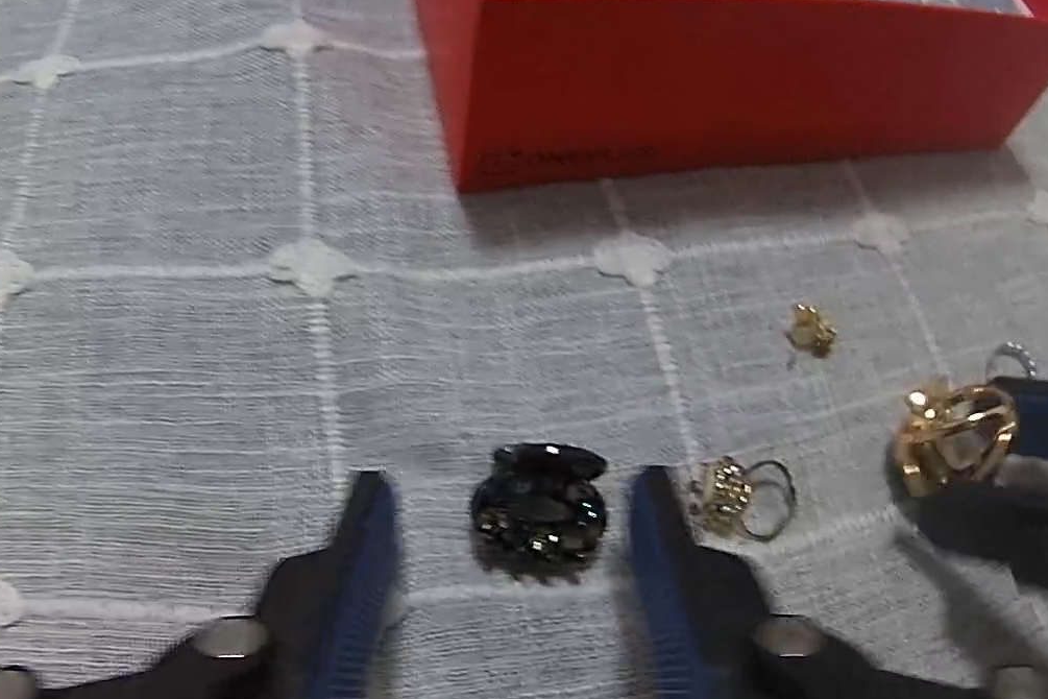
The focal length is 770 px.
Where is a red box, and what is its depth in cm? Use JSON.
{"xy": [557, 85], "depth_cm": 15.0}
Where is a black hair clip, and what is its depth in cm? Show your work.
Location: (539, 508)
Endpoints: (471, 506), (605, 506)
Size in pixels = 605 − 471 = 134 px
Real size ≈ 2.3 cm
Distance from the camera = focal length × real size ÷ size in pixels = 770 × 2.3 ÷ 134 = 13.2 cm
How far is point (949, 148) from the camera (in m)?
0.205
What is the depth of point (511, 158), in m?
0.167
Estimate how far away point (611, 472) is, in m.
0.144
